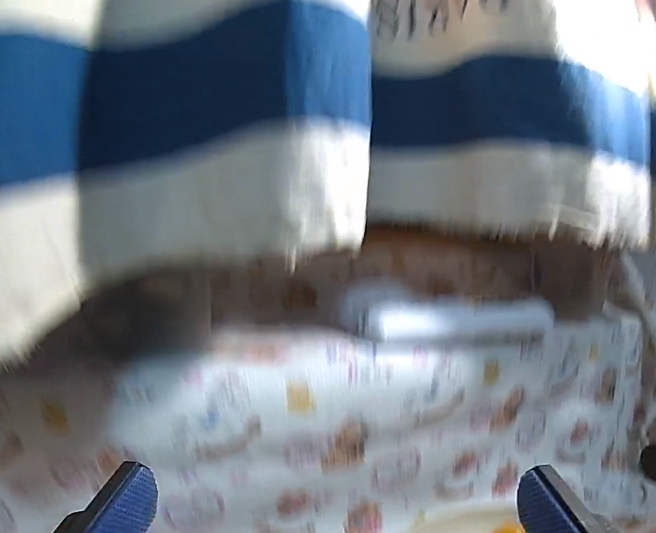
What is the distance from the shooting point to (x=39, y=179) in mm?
123

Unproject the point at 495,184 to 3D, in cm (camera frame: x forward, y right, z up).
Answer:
(24.7, 10.1, 5.3)

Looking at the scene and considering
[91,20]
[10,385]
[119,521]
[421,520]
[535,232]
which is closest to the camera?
[119,521]

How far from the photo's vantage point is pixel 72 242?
144 millimetres

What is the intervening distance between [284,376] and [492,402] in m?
0.151

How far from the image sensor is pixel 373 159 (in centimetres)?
29.0

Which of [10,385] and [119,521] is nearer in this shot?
[119,521]

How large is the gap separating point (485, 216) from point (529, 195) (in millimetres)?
33

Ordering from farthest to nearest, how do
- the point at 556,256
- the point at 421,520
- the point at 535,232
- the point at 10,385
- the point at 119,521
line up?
the point at 556,256 > the point at 421,520 > the point at 535,232 > the point at 10,385 > the point at 119,521

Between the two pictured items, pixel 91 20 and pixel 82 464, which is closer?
pixel 91 20

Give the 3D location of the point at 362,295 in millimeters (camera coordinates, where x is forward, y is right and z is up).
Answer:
(357, 29, -24)

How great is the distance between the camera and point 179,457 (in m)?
0.197

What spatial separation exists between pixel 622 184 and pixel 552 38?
104 mm

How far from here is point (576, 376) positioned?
30.9 cm

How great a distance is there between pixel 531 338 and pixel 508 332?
0.094ft

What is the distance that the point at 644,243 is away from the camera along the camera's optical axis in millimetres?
250

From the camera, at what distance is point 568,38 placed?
0.215 meters

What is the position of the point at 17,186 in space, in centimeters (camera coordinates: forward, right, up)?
(11.3, -10.1, 3.1)

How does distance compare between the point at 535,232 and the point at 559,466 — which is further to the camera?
the point at 559,466

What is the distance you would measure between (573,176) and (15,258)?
0.906 feet

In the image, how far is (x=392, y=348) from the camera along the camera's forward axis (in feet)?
0.814

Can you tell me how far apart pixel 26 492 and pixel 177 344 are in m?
0.126

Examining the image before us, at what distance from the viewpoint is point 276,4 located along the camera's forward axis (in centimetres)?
15.3
